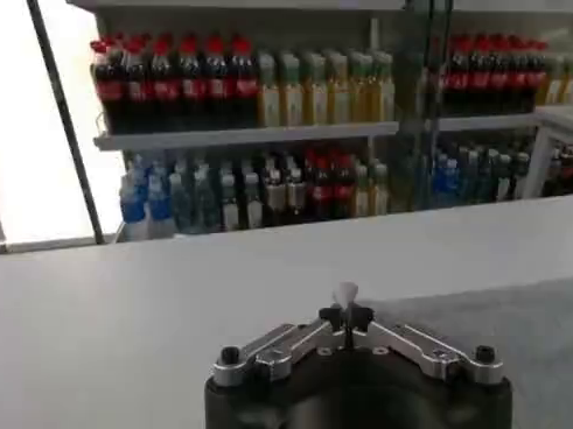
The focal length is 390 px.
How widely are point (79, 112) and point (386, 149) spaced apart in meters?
1.296

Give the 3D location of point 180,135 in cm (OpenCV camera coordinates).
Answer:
(-29.1, -21.9, 110.5)

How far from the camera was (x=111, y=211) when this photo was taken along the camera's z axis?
192.0cm

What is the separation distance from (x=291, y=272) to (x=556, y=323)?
0.764ft

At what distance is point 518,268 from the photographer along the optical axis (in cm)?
36.6

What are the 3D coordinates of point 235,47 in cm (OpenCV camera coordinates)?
(-14.2, -47.4, 111.1)

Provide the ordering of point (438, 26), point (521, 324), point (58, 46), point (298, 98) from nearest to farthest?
point (521, 324)
point (438, 26)
point (298, 98)
point (58, 46)

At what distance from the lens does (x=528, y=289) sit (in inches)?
13.20

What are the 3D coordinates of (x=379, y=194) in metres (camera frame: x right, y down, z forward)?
(0.320, -0.069, 1.291)

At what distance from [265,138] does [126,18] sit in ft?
2.050

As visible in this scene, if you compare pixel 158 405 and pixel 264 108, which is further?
pixel 264 108

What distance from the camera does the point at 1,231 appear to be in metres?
1.873

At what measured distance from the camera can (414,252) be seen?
399 millimetres

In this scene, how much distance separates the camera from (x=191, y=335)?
30.6 cm

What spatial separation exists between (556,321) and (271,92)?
3.198 feet

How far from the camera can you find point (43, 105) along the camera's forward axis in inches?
66.00

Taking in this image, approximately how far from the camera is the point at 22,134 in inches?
67.46

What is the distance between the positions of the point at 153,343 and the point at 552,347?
0.994 feet

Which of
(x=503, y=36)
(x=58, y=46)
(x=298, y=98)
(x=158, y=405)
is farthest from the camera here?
(x=58, y=46)

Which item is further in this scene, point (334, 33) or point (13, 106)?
point (13, 106)

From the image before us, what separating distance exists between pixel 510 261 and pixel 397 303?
146 millimetres

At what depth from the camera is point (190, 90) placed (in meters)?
1.088

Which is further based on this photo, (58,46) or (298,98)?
(58,46)
